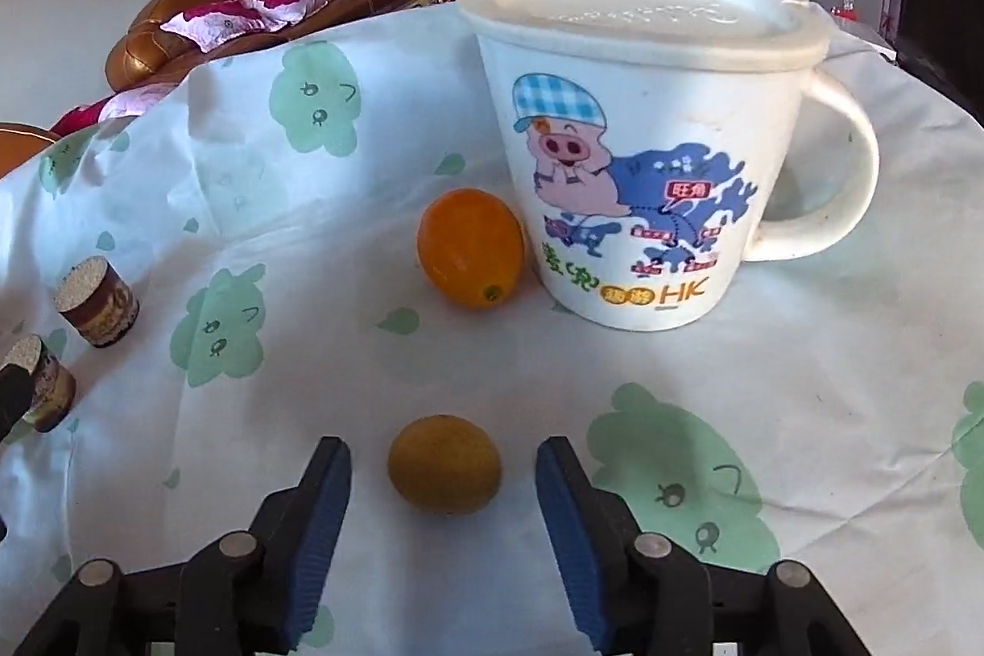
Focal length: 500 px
the small dull orange span across - 2.8cm
Distance (the small dull orange at (x=444, y=465), the tabletop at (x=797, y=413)) - 10.4cm
